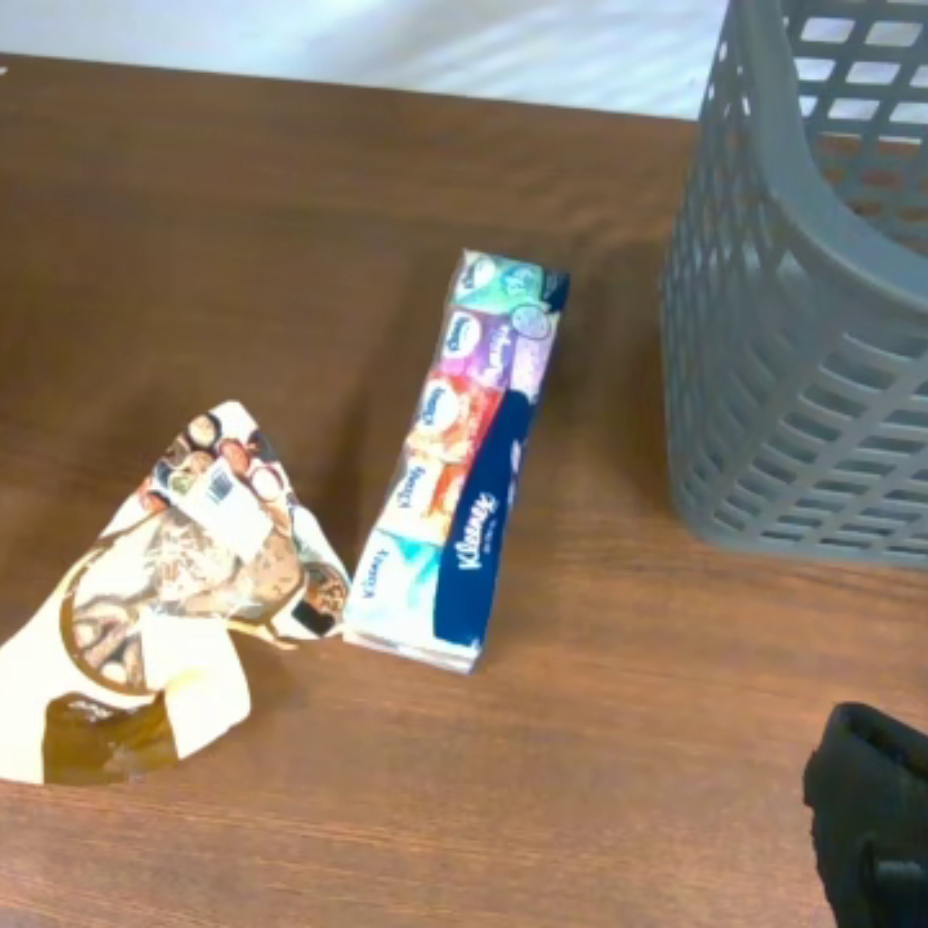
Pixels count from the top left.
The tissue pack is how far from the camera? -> ~46.9 centimetres.
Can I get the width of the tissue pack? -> ~6.8 centimetres.
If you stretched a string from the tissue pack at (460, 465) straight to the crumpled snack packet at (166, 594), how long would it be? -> ~17.3 centimetres.
